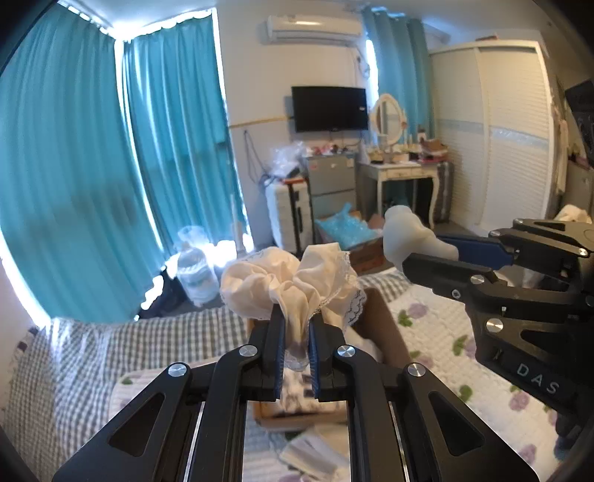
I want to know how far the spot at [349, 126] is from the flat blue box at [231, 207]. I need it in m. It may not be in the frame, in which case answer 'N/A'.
N/A
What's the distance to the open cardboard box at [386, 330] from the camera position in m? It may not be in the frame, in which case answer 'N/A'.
0.33 m
